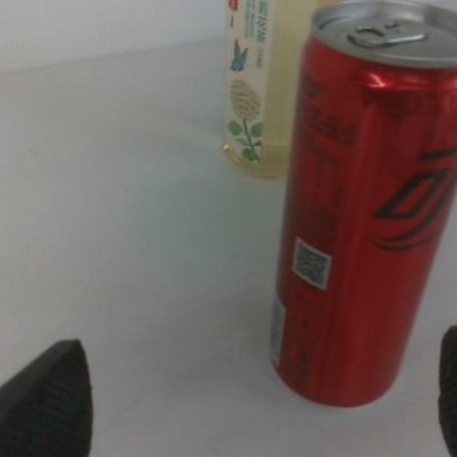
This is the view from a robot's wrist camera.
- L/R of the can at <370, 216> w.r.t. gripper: right
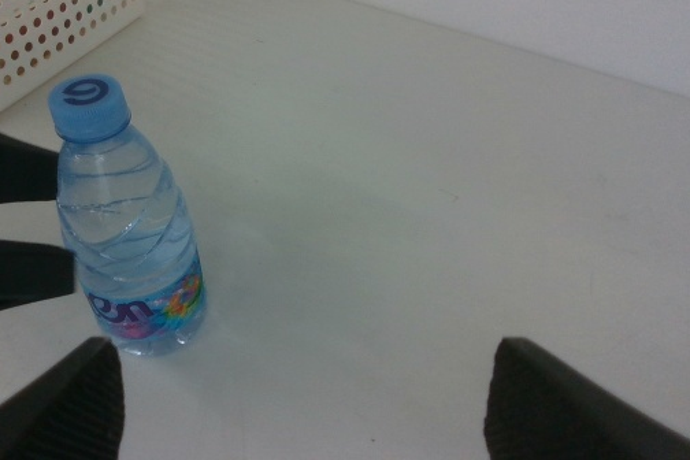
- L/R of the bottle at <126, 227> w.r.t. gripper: left
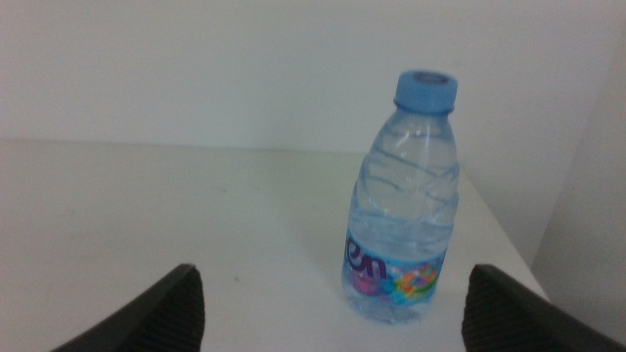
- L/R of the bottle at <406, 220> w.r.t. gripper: right
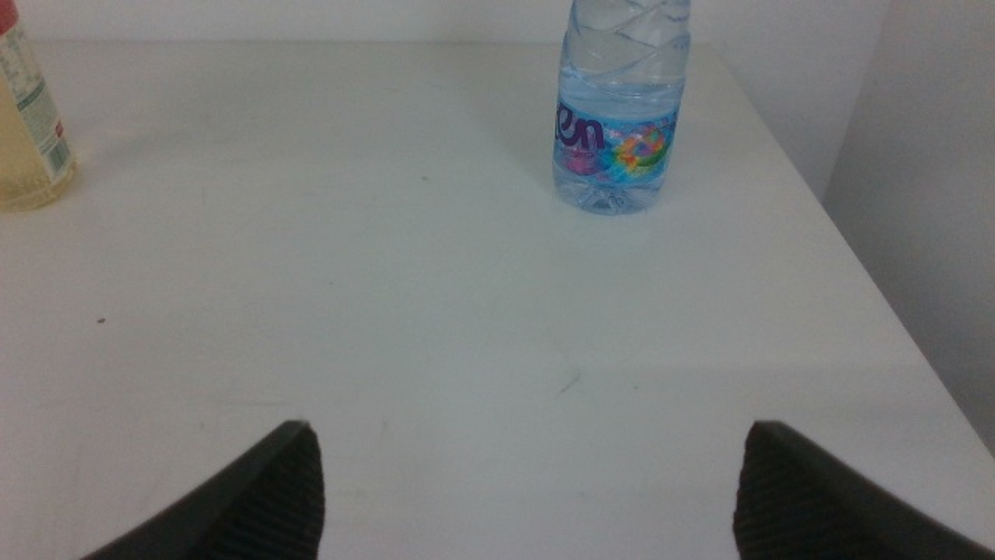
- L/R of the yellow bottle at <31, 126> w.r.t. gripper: left
